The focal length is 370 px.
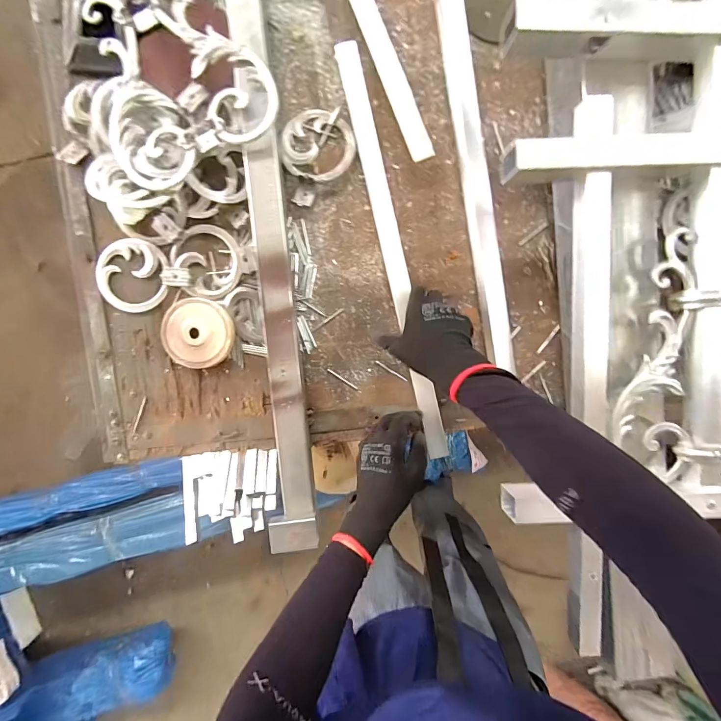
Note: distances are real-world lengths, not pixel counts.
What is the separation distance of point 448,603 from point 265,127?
66.7 centimetres

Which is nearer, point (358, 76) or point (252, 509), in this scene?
point (358, 76)

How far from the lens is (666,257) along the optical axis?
0.421 metres

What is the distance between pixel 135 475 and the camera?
1083 mm

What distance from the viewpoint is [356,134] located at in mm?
477

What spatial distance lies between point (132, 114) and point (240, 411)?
0.405 m

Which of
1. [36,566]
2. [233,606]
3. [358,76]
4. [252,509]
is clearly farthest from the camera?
[233,606]

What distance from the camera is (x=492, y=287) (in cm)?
49.1

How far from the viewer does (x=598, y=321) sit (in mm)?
407

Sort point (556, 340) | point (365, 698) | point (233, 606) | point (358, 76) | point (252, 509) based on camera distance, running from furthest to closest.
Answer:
point (233, 606) → point (252, 509) → point (556, 340) → point (358, 76) → point (365, 698)

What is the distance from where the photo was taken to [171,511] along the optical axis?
1.091 m

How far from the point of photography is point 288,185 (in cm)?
50.5

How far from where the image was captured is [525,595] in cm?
127.1

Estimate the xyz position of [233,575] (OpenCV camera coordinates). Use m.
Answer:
(-0.457, 0.776, 1.333)

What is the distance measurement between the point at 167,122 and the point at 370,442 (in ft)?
1.593

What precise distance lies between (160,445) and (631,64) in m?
0.791

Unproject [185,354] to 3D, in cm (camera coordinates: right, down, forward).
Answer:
(-24.0, -0.8, 50.8)

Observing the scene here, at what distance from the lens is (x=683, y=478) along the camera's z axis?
0.444m

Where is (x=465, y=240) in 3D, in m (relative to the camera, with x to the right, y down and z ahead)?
(0.146, -0.167, 0.511)

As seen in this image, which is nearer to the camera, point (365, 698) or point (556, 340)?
point (365, 698)

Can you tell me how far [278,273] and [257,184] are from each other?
0.114 m

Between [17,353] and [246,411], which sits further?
[17,353]

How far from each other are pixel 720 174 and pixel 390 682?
0.660 m
